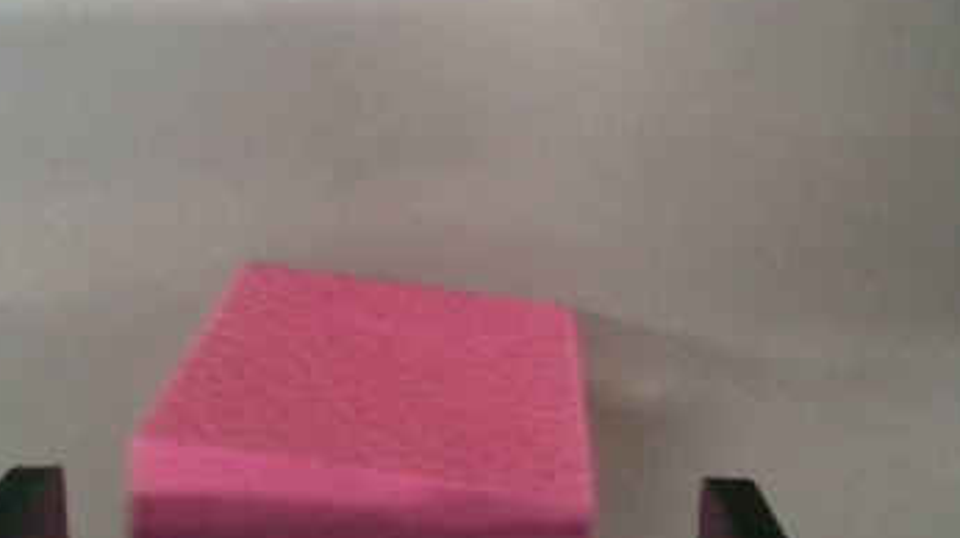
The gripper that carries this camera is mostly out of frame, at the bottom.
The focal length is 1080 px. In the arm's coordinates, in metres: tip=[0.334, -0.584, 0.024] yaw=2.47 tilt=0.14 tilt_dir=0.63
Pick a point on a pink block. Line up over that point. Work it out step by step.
Pink block: pixel (362, 467)
Where the gripper would land: (385, 531)
Offset right in the image ≈ 0.000 m
Offset up in the image ≈ 0.026 m
Image right, in the arm's axes = (cos(yaw), sin(yaw)) = (cos(2.47), sin(2.47)) = (-0.783, 0.622)
Image up, in the arm's axes = (-sin(yaw), cos(yaw)) = (-0.622, -0.783)
Move = offset right × image right + offset up × image up = 0.000 × (-0.783, 0.622) + 0.026 × (-0.622, -0.783) = (-0.016, -0.020) m
Goal = tip + move = (0.334, -0.584) + (-0.016, -0.020) = (0.318, -0.604) m
Distance to move = √((-0.016)² + (-0.020)²) = 0.026 m
Already lined up (within 0.02 m)? 0.026 ≥ 0.02, so no
